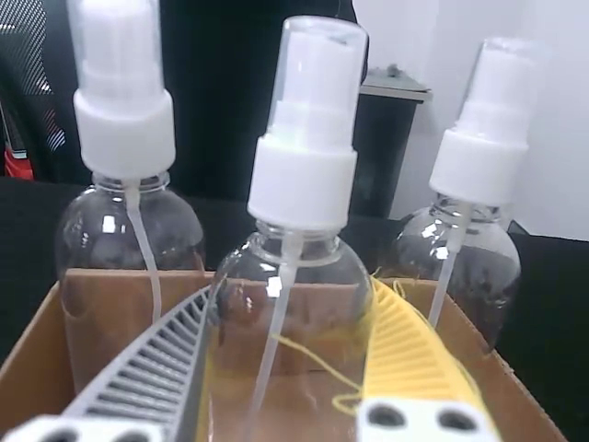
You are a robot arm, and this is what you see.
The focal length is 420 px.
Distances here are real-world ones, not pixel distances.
> Determine the distance from point [548, 216] to point [525, 192].
Around 11.4 cm.
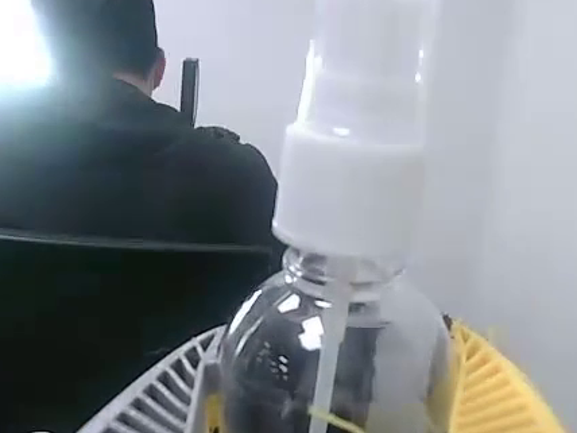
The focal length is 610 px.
> Determine the distance from point [426, 381] to point [573, 224].
Around 118.5 cm.
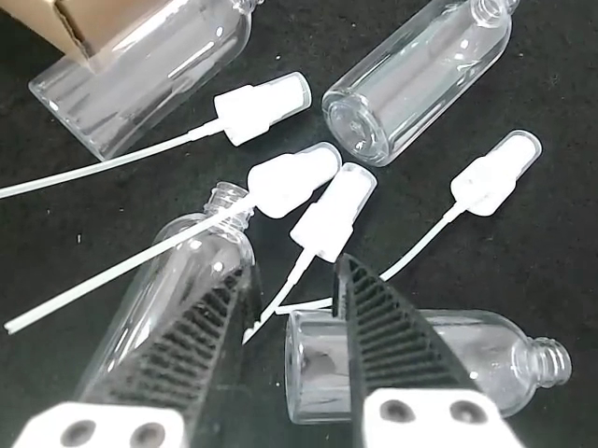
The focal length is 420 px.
> Determine the distance from point [472, 219] to point [82, 35].
Around 19.0 cm.
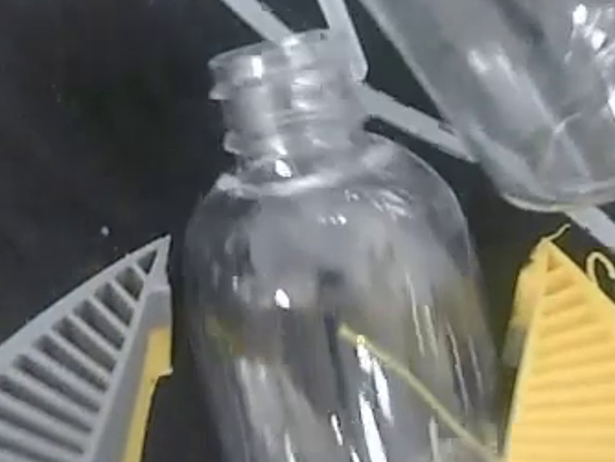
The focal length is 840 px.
> Determine the distance from point [116, 317] to point [411, 80].
Around 6.0 cm.
